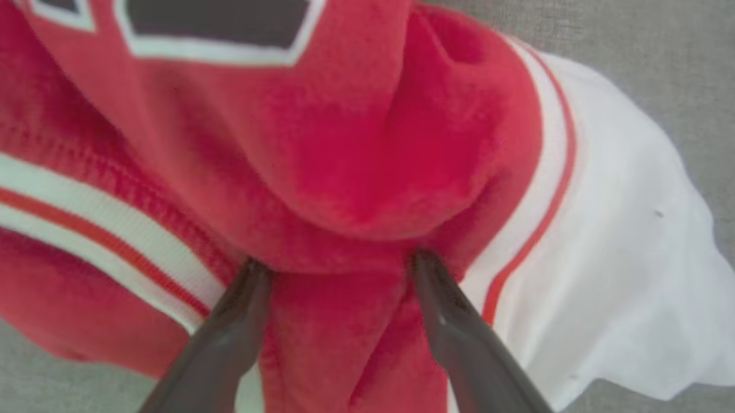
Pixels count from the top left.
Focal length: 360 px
Point (675, 129) lies at roughly 14.5 centimeters from the camera.
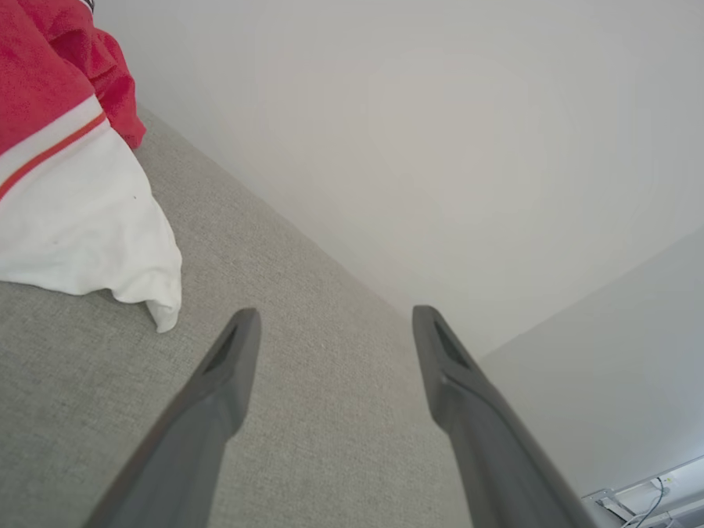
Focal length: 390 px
Point (684, 44) lies at roughly 48.6 centimeters from the camera.
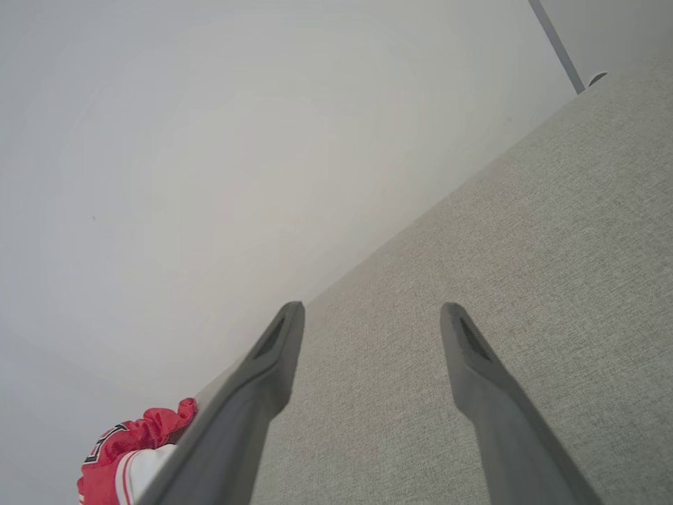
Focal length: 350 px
The garment seen at (130, 449) lies at roughly 49.2 centimeters from the camera.
